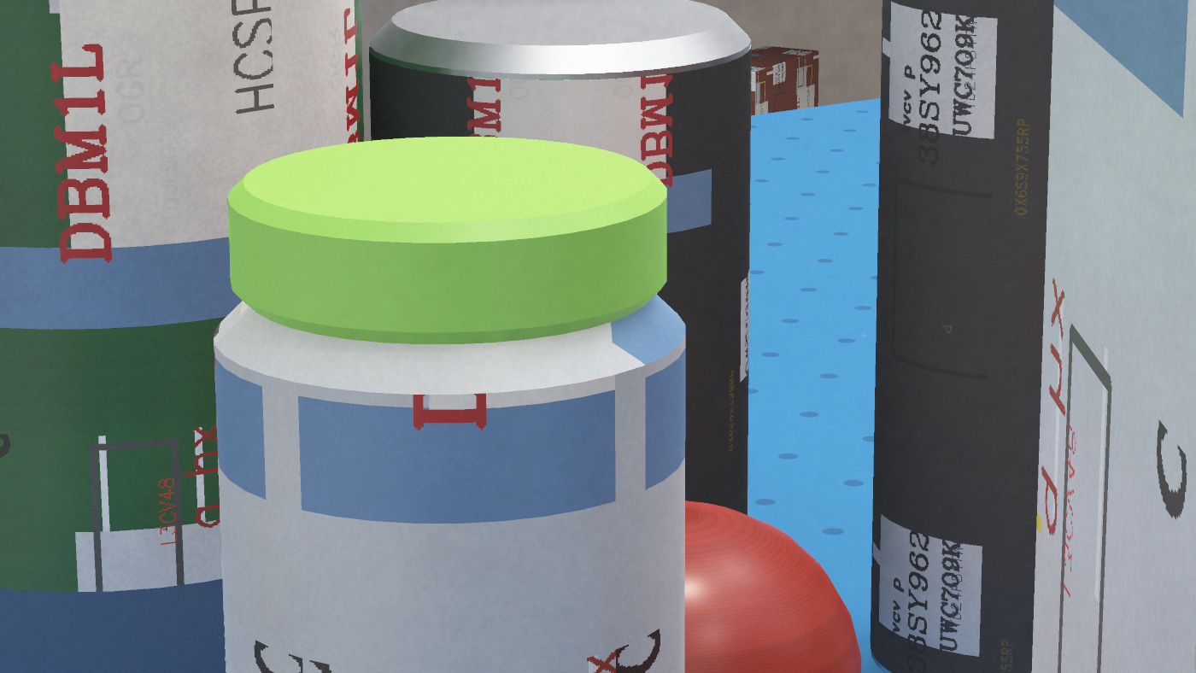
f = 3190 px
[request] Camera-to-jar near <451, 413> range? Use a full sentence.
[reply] The distance between the lens and the jar near <451, 413> is 380 mm.
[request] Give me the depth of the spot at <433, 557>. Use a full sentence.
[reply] In this image, the depth of the spot at <433, 557> is roughly 385 mm.
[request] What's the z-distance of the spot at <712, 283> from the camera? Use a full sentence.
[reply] From where the picture was taken, the spot at <712, 283> is about 541 mm away.
